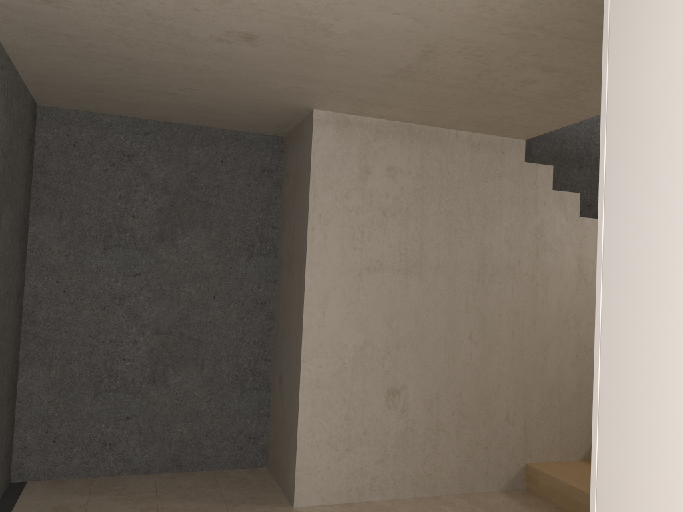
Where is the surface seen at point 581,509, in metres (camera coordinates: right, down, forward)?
(1.49, 1.58, 3.69)

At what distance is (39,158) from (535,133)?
3379mm

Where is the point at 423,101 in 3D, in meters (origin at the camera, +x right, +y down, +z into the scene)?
(0.49, -0.92, 3.50)

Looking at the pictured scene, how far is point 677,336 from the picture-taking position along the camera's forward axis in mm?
1269

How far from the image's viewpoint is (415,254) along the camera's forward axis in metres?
3.98

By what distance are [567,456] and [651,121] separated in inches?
141

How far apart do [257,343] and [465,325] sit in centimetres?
153

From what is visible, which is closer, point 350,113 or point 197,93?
point 197,93

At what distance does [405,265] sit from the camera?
395 cm

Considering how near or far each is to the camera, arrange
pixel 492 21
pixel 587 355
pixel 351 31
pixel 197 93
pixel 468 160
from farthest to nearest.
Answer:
1. pixel 587 355
2. pixel 468 160
3. pixel 197 93
4. pixel 351 31
5. pixel 492 21

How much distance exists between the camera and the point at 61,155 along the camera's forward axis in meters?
4.01

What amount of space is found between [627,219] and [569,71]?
1769mm

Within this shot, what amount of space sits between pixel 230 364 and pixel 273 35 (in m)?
2.51

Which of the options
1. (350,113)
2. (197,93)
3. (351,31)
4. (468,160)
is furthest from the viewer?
(468,160)

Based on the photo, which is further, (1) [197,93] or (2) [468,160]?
(2) [468,160]

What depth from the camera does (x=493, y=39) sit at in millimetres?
2590

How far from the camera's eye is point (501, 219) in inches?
166

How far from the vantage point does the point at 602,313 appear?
58.1 inches

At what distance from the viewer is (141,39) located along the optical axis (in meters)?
2.78

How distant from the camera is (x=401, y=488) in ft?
12.8

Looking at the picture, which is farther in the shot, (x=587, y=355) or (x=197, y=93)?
(x=587, y=355)

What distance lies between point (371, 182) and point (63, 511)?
2.71 m

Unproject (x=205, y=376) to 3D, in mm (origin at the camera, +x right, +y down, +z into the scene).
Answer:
(-983, 872, 4283)
